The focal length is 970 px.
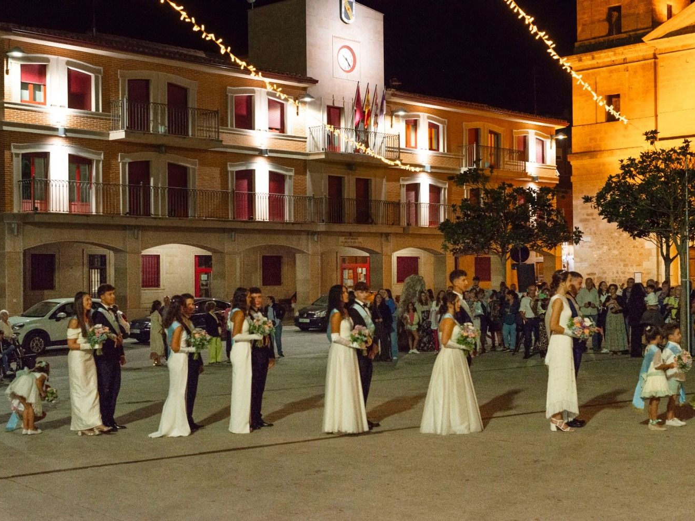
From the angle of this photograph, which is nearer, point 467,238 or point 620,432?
point 620,432

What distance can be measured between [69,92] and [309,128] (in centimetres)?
1072

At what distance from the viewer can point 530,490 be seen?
26.9 ft

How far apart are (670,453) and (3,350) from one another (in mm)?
12814

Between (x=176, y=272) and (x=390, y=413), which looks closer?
(x=390, y=413)

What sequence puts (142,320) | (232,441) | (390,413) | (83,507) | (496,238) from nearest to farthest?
(83,507)
(232,441)
(390,413)
(142,320)
(496,238)

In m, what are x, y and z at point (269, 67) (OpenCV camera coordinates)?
(-3.34, -8.24, 41.46)

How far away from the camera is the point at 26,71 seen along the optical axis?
31.7 meters

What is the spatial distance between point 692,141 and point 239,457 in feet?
101

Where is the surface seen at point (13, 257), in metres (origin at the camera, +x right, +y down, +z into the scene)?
(-10.75, -0.11, 31.23)

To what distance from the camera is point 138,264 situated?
34.2 m

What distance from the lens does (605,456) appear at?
970 centimetres

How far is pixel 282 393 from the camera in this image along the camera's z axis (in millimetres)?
15285

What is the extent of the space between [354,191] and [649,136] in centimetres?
1620

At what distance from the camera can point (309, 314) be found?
111 feet

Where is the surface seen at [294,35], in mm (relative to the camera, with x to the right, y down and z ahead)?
(-2208, -9340, 40382)

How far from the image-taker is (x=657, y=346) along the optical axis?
1172 cm

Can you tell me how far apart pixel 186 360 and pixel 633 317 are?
12303mm

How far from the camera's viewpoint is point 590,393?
14868mm

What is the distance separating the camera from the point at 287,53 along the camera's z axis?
1600 inches

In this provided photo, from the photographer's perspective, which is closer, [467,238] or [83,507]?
[83,507]

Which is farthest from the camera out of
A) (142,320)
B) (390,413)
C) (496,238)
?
(496,238)

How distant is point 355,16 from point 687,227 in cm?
2510
